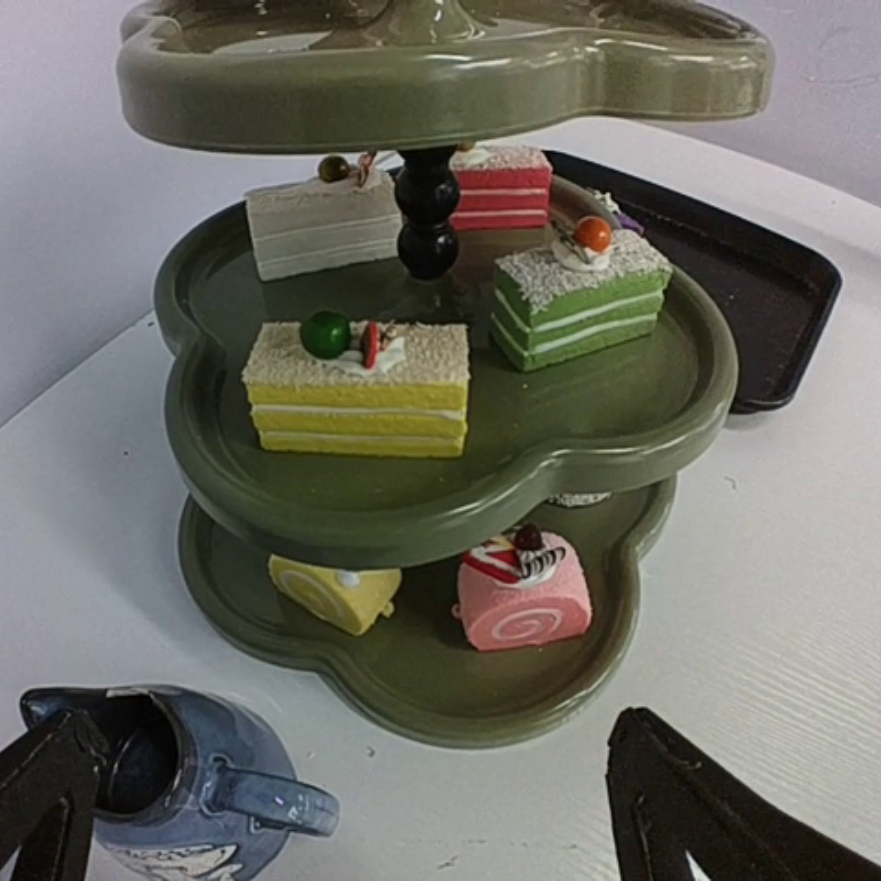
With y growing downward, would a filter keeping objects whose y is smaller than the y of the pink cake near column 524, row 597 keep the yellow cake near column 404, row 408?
yes

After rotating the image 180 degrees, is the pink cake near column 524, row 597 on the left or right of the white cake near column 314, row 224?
left

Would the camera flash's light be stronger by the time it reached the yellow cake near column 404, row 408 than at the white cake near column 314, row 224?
yes

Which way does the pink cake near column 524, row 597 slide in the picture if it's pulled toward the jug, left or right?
left

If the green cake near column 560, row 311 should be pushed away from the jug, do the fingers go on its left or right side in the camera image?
left

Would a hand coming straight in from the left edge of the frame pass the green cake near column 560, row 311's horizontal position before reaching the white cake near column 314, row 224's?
no

